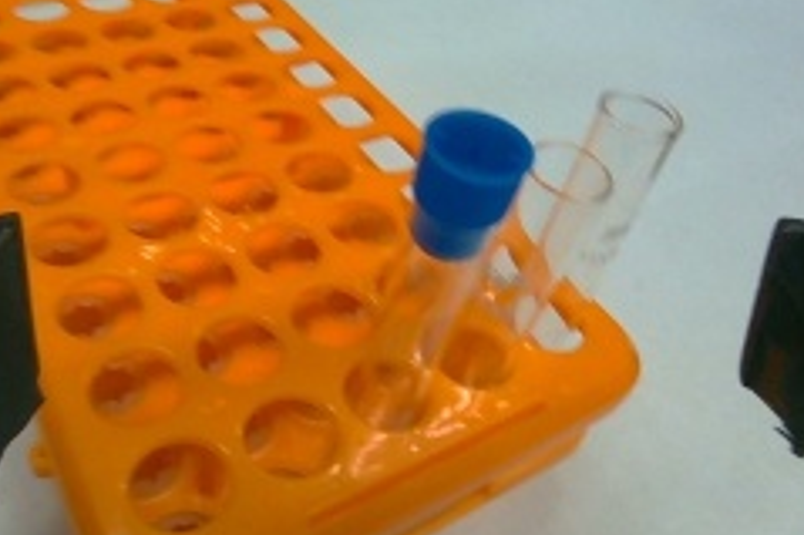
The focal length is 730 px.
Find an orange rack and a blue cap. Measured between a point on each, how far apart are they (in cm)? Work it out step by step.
Orange rack: at (159, 122), depth ≈ 21.0 cm
Blue cap: at (476, 159), depth ≈ 10.8 cm
Offset across the image ≈ 7.1 cm
Depth offset = 21.0 − 10.8 = 10.2 cm
Total distance = √(offset across the image² + depth offset²) = √(7.1² + 10.2²) = 12.4 cm
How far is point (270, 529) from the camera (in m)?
0.128
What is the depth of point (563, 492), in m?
0.191
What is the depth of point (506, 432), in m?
0.150
